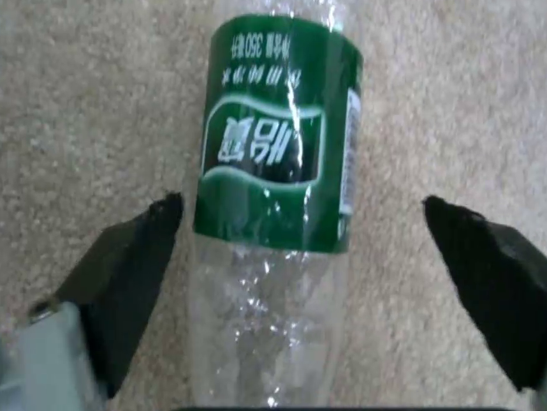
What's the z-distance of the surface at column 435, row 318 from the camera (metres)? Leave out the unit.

0.19

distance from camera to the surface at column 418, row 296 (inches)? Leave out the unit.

7

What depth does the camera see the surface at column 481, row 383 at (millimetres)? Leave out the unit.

203

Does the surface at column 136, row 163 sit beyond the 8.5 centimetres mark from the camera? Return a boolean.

True

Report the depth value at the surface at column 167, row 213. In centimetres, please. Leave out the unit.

11

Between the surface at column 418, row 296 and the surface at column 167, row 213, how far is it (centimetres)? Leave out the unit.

16

